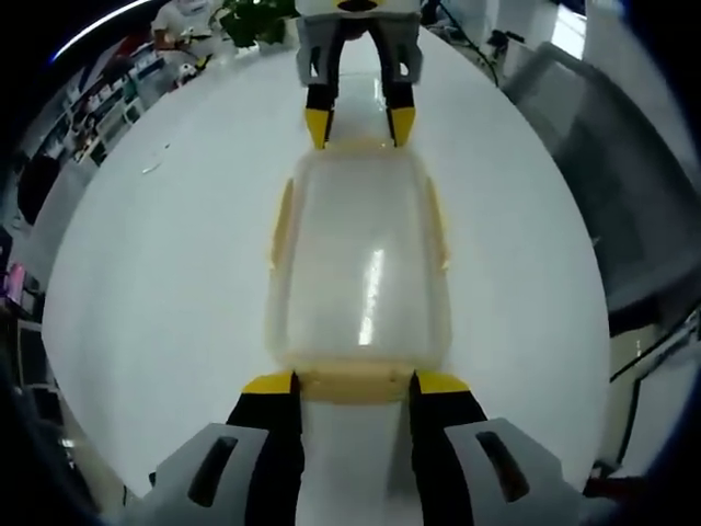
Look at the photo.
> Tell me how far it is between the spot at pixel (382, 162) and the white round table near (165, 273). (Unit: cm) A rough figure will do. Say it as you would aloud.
Twenty-two centimetres.
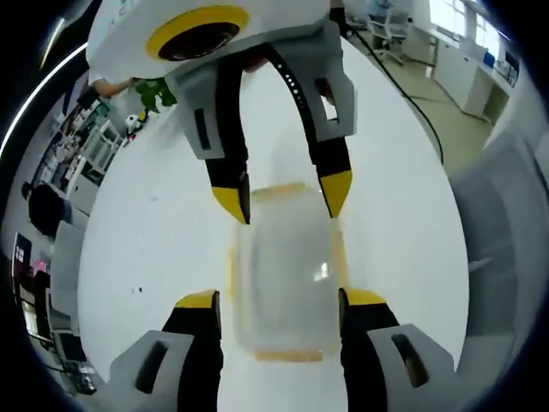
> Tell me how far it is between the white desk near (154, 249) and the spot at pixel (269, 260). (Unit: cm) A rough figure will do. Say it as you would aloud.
Twenty-four centimetres.
